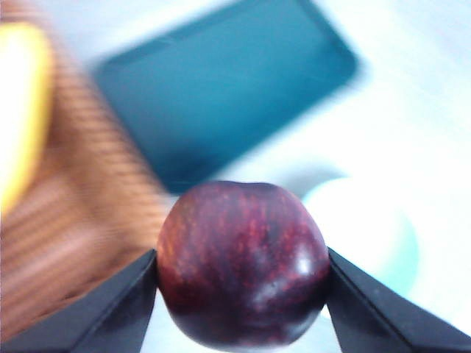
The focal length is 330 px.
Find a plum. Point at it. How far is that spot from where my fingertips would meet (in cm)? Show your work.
Where the fingertips would meet: pixel (243, 257), depth: about 12.3 cm
Plum: pixel (243, 265), depth: about 9.1 cm
Forward = object depth - fingertip depth = 9.1 - 12.3 = -3.2 cm
Right of the fingertips: about 0.0 cm
Down from the fingertips: about -0.6 cm
Straight-line distance = sqrt(forward^2 + right^2 + down^2) = sqrt((-3.2)^2 + 0.0^2 + (-0.6)^2) = 3.3 cm
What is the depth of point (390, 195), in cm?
35.5
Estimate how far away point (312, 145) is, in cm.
35.3
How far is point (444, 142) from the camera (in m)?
0.385
